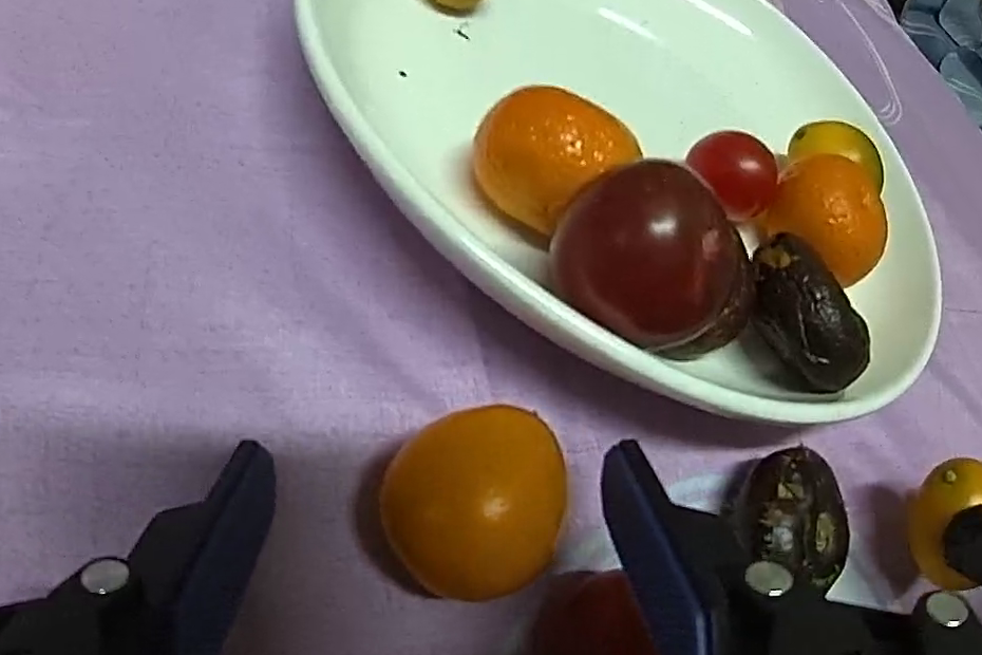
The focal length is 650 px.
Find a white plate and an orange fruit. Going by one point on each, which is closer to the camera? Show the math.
White plate: pixel (599, 5), depth ≈ 26.5 cm
Orange fruit: pixel (546, 138), depth ≈ 14.8 cm
Depths: 14.8 < 26.5
Closer to the camera: orange fruit
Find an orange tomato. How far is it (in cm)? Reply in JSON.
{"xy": [828, 201], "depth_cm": 17.6}
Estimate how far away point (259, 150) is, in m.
0.17
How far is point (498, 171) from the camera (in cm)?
15.5
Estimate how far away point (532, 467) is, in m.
0.11
